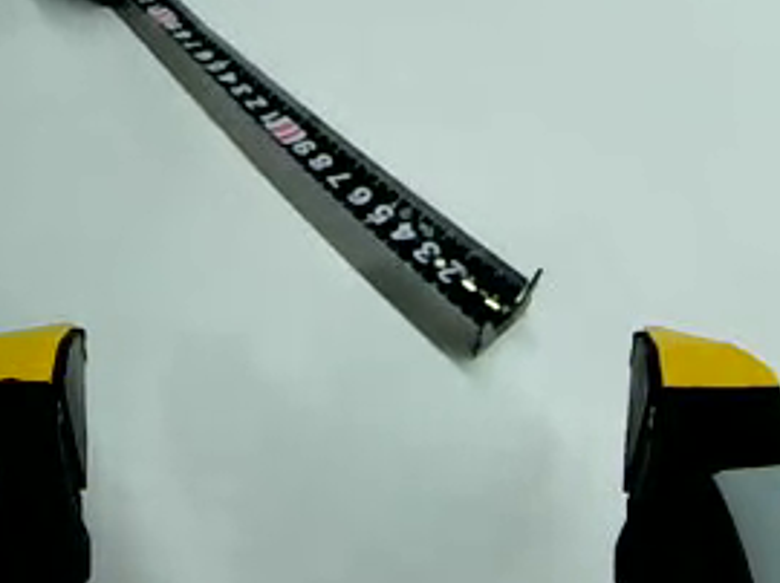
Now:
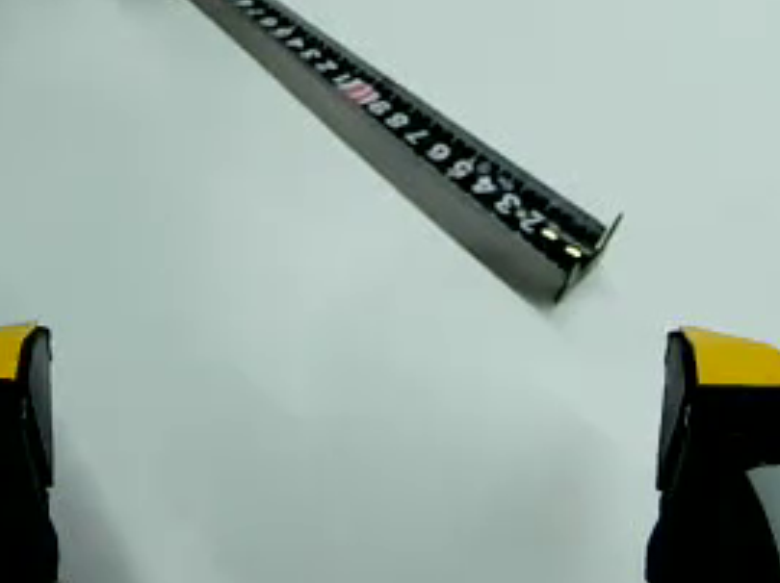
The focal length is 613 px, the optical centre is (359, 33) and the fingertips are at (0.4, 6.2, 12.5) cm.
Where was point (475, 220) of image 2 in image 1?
[392, 269]
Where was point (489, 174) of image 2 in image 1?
[410, 220]
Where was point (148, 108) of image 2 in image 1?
[86, 141]
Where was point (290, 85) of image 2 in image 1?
[221, 122]
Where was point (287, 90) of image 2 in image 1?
[219, 127]
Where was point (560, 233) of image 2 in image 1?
[479, 285]
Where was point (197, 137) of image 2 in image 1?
[130, 172]
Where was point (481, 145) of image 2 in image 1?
[403, 189]
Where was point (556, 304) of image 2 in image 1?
[473, 357]
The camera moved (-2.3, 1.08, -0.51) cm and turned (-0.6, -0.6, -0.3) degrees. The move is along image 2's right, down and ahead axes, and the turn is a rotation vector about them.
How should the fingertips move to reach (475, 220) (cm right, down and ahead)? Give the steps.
In image 1: (392, 269)
Lens distortion: small
Without the rotation = (392, 269) rotated by (0.6, 0.6, 0.3) degrees = (397, 262)
Shift in x = 397 - 475 = -78 px
Pixels from centre = 397 - 359 = 38 px
Depth = (focal length * move right - pixels from centre * move ahead) / shift = (613 * (-2.3) - 38 * (-0.51)) / (-78) = (-1409.9 - (-19.38)) / (-78) = -1390.52 / (-78) = 17.8 cm
Right of the camera ≈ 3.5 cm
Down from the camera ≈ 5.7 cm
Offset = (right, down, depth) - fingertips = (3.5, 5.7, 17.8) - (0.4, 6.2, 12.5) = (3.1, -0.5, 5.3) cm
Between the fingers? no
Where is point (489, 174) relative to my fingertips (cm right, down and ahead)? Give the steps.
In image 1: (410, 220)
Lens distortion: small
Without the rotation = (410, 220) rotated by (0.6, 0.6, 0.3) degrees = (415, 213)
Shift in x = 415 - 489 = -74 px
Pixels from centre = 415 - 359 = 56 px
Depth = (focal length * move right - pixels from centre * move ahead) / shift = (613 * (-2.3) - 56 * (-0.51)) / (-74) = (-1409.9 - (-28.56)) / (-74) = -1381.34 / (-74) = 18.7 cm
Right of the camera ≈ 4.1 cm
Down from the camera ≈ 4.5 cm
Offset = (right, down, depth) - fingertips = (4.1, 4.5, 18.7) - (0.4, 6.2, 12.5) = (3.7, -1.7, 6.2) cm
Between the fingers? no
